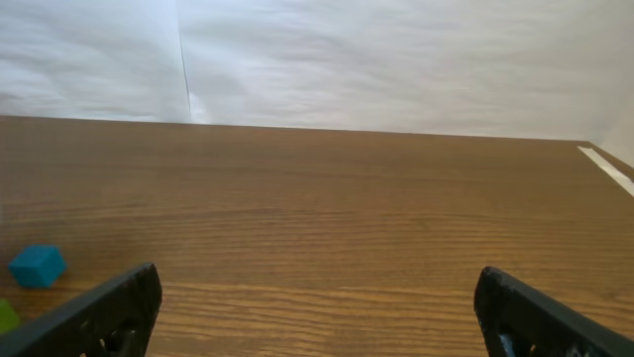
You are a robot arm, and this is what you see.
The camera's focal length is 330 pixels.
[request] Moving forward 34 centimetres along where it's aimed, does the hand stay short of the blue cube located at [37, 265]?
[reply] no
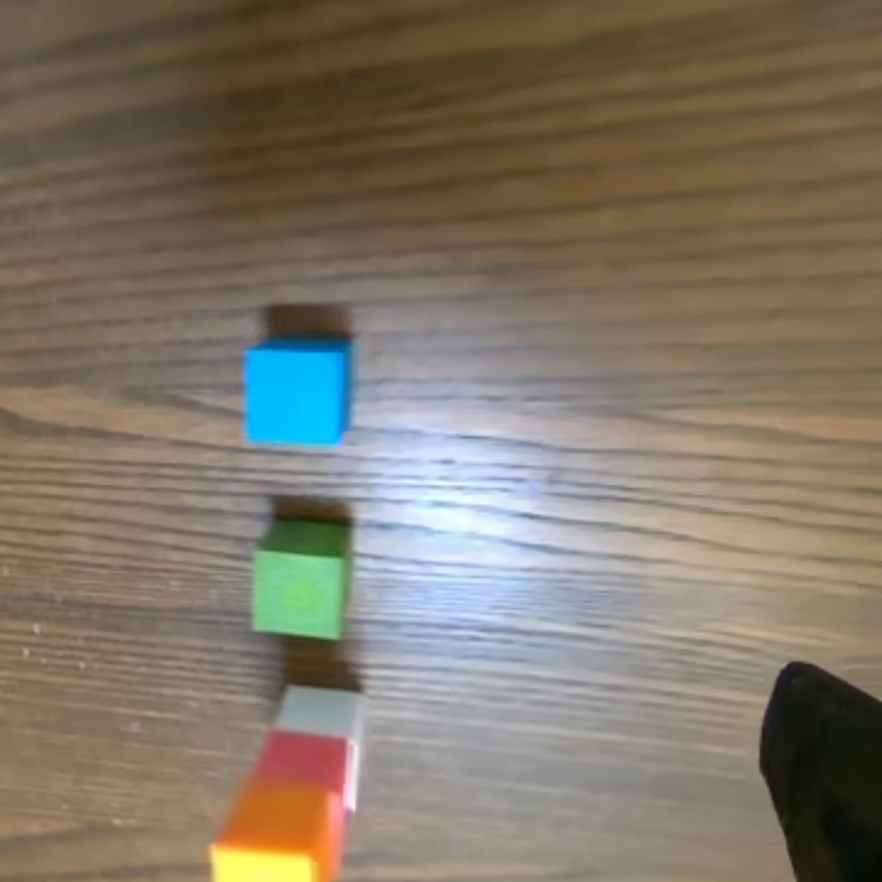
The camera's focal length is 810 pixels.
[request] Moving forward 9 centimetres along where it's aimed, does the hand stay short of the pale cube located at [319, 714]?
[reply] yes
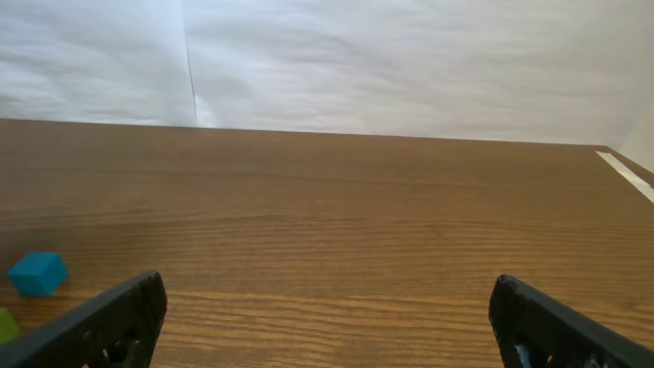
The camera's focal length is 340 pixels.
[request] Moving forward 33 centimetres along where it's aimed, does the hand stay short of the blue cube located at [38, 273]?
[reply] no
